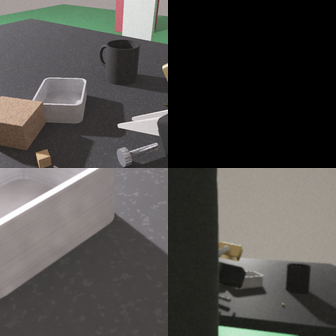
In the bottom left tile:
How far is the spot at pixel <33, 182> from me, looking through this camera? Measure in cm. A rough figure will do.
About 33 cm
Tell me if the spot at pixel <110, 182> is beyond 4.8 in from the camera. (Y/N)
Y
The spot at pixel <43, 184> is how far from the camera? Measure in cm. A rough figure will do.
About 32 cm
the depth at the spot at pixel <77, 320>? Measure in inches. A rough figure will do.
About 8 in
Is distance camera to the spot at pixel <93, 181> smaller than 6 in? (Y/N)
N
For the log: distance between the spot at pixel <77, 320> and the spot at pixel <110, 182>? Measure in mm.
About 96 mm
